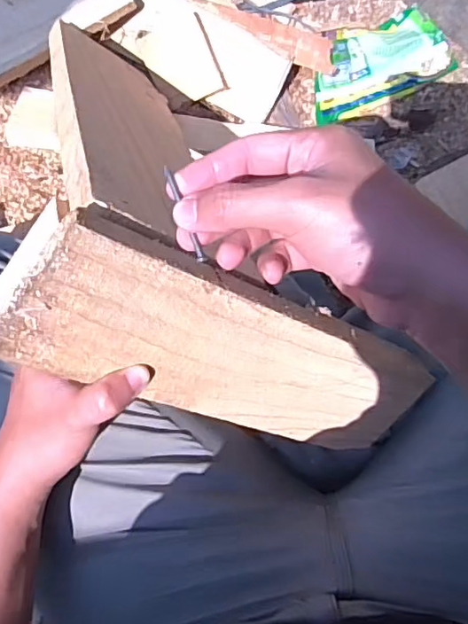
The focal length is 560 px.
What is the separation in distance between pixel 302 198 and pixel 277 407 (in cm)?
20.6

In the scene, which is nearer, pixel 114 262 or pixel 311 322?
pixel 114 262

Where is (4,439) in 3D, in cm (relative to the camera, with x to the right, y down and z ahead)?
(-14.4, 7.8, 35.9)

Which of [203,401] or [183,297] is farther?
[203,401]

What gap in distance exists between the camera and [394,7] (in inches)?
26.49

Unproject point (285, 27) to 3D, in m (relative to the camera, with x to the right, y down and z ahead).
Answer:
(0.061, -0.332, 0.623)

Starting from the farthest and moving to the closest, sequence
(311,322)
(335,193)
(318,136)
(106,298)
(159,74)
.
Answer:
(159,74) → (311,322) → (106,298) → (318,136) → (335,193)

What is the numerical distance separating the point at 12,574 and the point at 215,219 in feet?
0.834

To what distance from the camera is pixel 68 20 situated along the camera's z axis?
0.599 meters

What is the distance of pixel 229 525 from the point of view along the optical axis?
438 mm

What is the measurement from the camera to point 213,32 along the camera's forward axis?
61.8cm

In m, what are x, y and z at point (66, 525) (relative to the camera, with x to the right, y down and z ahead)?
(-0.117, 0.147, 0.409)

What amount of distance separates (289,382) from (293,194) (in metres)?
0.187

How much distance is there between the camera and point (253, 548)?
1.422 feet

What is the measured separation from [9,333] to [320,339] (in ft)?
0.634

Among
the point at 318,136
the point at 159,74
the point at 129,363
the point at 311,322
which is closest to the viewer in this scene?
the point at 318,136

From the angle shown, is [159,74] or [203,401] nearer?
[203,401]

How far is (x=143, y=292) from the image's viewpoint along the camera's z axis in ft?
1.000

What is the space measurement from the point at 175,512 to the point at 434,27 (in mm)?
598

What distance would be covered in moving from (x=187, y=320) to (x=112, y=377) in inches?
2.12

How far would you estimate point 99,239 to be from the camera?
0.901 ft

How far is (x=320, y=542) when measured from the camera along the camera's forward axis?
43.2 cm

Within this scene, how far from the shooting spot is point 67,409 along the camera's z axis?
338 millimetres
